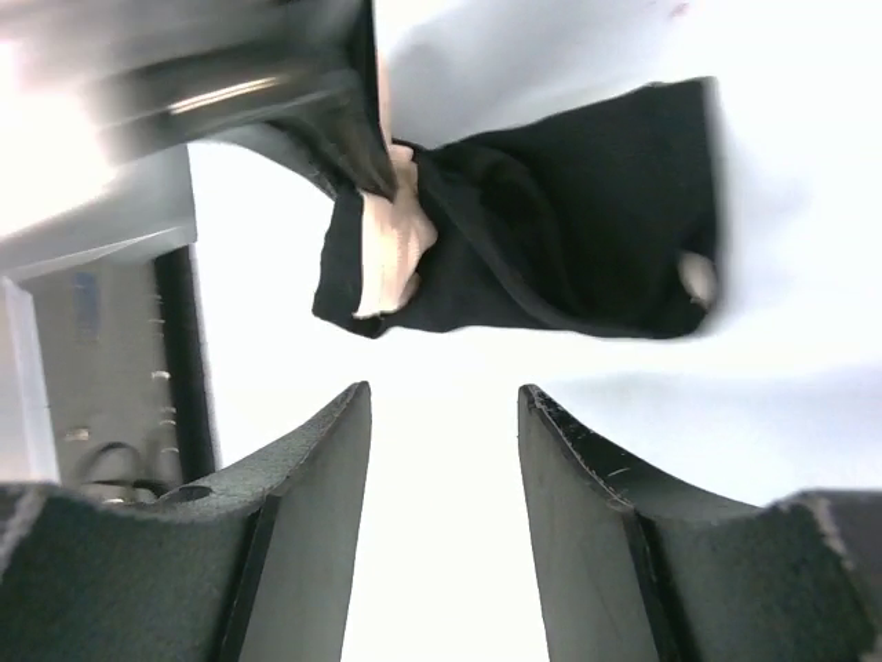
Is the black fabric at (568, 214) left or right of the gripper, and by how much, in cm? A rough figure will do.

Close to 5 cm to the right.

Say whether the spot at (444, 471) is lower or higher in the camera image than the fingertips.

The spot at (444, 471) is lower in the camera image.

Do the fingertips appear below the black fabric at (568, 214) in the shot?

Yes.

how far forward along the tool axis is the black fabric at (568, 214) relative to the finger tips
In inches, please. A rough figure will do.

Around 3 in to go.

